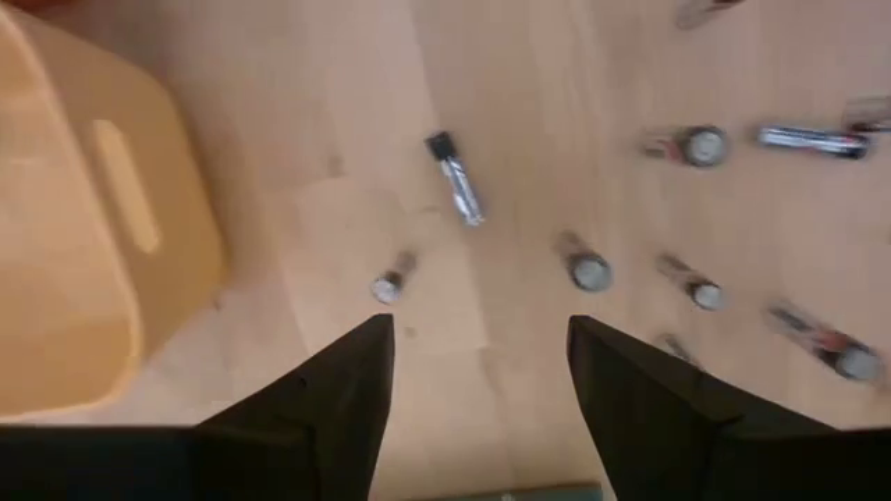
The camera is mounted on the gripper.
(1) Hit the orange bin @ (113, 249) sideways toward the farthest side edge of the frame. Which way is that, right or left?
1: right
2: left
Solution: 1
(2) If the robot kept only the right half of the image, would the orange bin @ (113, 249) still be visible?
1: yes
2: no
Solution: 2
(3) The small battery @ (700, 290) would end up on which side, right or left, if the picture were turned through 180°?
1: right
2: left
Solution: 2
